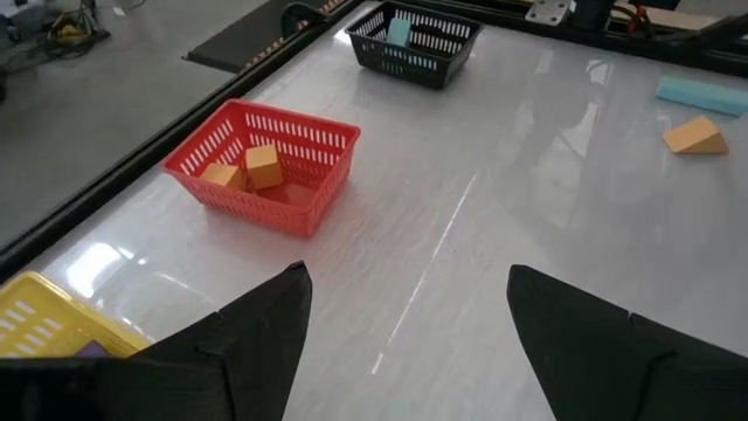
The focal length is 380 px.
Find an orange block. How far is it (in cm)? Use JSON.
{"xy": [261, 157], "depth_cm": 37.3}
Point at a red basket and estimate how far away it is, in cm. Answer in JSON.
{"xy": [312, 140], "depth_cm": 37.9}
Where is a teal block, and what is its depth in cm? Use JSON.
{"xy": [718, 98], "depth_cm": 44.0}
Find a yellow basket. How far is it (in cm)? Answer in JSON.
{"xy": [50, 323], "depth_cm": 27.6}
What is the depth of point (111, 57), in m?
2.310
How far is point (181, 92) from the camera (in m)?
2.039
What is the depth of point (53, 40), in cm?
239.2
